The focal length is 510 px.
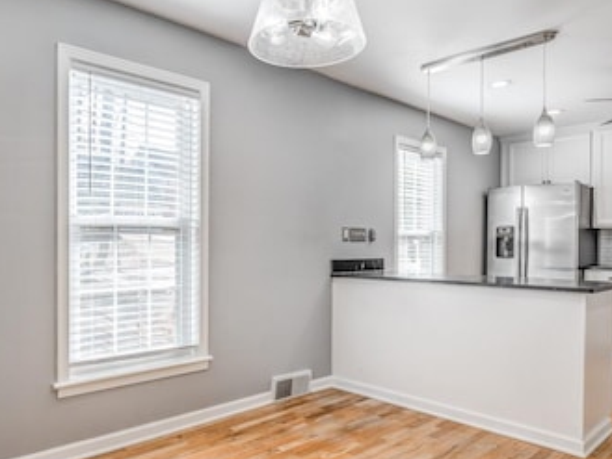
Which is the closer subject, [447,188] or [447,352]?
[447,352]

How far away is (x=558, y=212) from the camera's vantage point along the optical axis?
5543 mm

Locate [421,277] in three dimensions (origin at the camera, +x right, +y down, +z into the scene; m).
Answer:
(0.80, 0.35, 3.68)

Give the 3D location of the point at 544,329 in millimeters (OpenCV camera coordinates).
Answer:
(1379, 595, 3070)

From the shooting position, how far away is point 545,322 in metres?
3.07

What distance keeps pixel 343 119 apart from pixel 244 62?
110 cm

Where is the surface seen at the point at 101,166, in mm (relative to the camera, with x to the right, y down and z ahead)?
(-1127, -342, 2740)

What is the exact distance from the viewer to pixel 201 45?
327 centimetres

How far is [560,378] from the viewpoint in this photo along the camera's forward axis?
9.83 ft

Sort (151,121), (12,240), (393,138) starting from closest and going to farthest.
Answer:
(12,240)
(151,121)
(393,138)

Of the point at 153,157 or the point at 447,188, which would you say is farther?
the point at 447,188

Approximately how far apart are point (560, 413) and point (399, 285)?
1.28m

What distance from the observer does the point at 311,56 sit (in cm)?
189

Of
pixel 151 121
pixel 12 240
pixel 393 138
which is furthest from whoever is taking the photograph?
pixel 393 138

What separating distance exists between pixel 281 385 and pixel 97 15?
105 inches

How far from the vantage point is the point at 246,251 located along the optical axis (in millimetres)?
3470

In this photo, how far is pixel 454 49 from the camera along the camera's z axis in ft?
12.2

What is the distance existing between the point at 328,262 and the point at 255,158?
109 cm

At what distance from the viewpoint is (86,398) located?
2654 millimetres

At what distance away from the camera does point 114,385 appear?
2751 mm

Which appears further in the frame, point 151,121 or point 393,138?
point 393,138

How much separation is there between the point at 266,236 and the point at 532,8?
2.12 metres

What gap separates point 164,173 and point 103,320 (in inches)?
36.4
